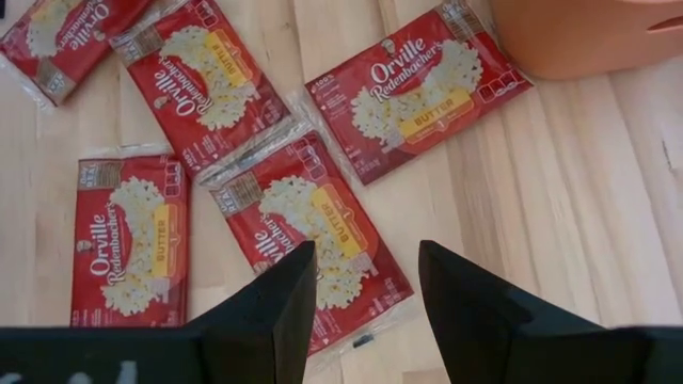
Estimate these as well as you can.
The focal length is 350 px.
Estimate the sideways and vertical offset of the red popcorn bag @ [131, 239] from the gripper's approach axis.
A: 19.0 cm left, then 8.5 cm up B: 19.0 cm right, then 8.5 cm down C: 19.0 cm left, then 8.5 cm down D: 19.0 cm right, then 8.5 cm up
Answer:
C
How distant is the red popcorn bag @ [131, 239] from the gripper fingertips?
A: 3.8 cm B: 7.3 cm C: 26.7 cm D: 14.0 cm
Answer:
C
